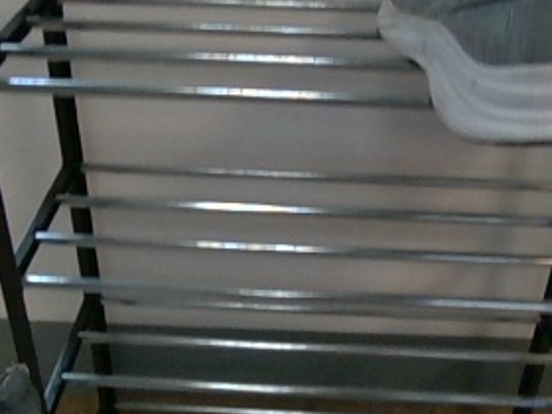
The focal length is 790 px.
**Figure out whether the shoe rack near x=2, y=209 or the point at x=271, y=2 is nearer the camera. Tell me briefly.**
It's the shoe rack near x=2, y=209.

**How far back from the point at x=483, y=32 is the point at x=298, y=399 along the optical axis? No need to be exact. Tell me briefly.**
The point at x=298, y=399 is farther by 462 millimeters.

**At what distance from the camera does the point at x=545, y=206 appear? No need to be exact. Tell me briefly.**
646 millimeters, roughly.

